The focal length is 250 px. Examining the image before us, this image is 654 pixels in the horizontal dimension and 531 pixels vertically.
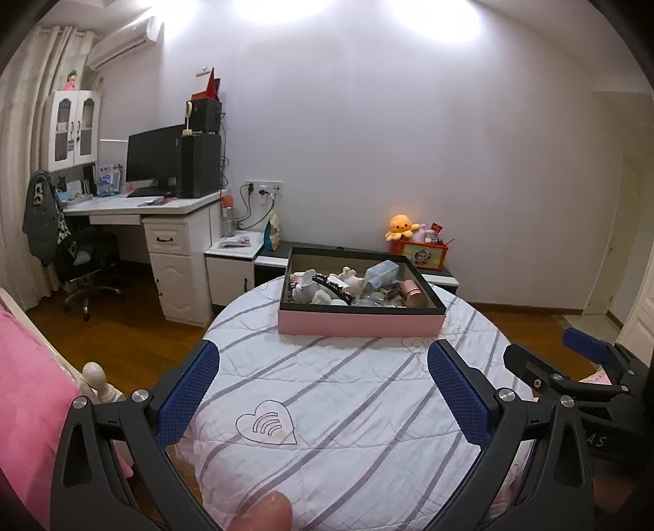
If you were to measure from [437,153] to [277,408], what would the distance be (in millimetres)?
1633

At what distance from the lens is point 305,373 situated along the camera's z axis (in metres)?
0.319

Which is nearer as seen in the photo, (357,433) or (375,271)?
(357,433)

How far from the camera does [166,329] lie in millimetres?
1315

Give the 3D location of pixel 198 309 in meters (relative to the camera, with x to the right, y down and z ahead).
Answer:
(-0.703, 0.229, 1.321)

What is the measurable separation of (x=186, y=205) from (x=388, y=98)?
1316mm

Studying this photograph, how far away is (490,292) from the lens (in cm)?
173.3

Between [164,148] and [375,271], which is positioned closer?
[375,271]

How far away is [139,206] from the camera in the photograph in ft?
3.595

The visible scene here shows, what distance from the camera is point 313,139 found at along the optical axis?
139.3cm

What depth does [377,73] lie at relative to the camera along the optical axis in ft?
3.876

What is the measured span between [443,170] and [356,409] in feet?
5.196

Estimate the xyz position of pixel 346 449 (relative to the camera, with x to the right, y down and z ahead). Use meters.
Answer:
(0.027, 0.193, 0.217)

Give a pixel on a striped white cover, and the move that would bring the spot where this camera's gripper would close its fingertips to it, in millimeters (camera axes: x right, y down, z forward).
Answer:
(327,400), offset (8, 127, 151)

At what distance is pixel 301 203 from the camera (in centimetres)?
156.8

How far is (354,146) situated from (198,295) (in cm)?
127.4

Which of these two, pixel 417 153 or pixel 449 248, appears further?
pixel 449 248

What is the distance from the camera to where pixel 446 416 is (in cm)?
25.5
